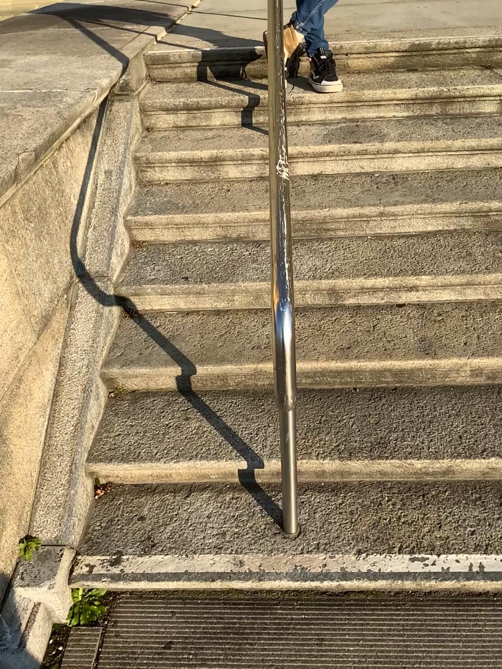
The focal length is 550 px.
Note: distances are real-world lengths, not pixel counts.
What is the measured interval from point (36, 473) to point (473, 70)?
8.37 ft

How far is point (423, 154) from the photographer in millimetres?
2354

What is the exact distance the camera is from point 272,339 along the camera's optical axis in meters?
1.79

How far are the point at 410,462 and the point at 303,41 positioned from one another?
184cm

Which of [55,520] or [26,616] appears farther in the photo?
[55,520]

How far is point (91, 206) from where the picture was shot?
2068 millimetres

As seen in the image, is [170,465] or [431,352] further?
[431,352]

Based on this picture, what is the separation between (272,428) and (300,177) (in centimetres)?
110

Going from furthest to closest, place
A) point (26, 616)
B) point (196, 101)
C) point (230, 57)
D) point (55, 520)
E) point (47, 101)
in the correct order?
point (230, 57) → point (196, 101) → point (47, 101) → point (55, 520) → point (26, 616)

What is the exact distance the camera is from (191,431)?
178 centimetres

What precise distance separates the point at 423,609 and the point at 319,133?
1.89m

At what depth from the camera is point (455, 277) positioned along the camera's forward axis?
1.99 metres

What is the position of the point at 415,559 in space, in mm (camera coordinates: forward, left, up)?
(1526, -457, -639)

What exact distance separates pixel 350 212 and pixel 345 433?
3.02 feet

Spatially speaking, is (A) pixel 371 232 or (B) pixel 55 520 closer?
(B) pixel 55 520

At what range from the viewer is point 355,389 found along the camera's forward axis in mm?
1922

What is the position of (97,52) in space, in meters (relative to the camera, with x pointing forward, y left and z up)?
(2.50, 0.69, 1.24)

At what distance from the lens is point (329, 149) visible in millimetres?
2393

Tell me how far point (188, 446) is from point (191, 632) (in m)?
0.51

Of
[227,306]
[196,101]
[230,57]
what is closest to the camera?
[227,306]

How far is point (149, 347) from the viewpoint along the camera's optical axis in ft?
6.39

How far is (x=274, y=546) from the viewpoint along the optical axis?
1.58 m

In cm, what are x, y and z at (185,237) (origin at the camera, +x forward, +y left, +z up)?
(223, 26, 36)
